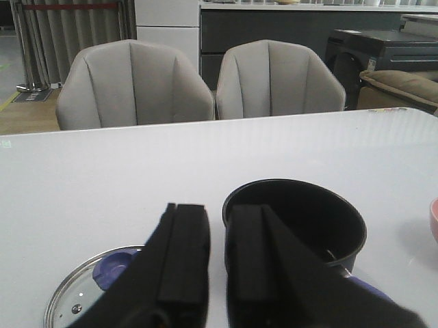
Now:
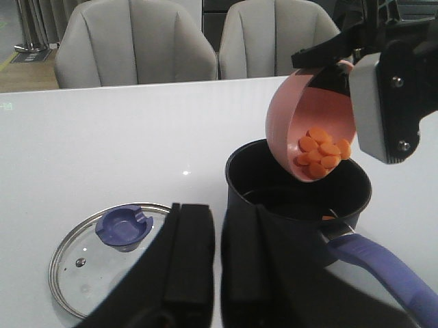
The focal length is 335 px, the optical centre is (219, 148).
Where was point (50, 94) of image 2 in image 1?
[51, 136]
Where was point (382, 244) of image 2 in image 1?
[380, 286]
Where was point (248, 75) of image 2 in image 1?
[244, 114]
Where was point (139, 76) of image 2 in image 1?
[138, 116]
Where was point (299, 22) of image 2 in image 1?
[292, 65]
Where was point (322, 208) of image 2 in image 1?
[321, 248]
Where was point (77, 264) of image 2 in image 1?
[73, 311]
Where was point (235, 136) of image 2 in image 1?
[232, 175]
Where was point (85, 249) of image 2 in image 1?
[81, 294]
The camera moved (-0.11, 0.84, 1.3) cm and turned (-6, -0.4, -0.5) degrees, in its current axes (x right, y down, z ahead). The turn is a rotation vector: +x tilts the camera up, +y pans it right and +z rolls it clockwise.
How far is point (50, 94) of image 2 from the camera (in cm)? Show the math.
Match in image 1: (51, 136)
Lens distortion: small
With the camera's turn undone = (51, 136) rotated by (6, 0.4, 0.5) degrees = (53, 99)
Parallax in y = 99 - 94 = 5 px, too small to triangulate
Depth by eye ≈ 80.2 cm
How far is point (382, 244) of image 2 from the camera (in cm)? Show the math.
Match in image 1: (380, 286)
Lens distortion: small
With the camera's turn undone = (380, 286) rotated by (6, 0.4, 0.5) degrees = (376, 248)
Parallax in x = 376 - 382 = -6 px, too small to triangulate
Depth by eye ≈ 42.9 cm
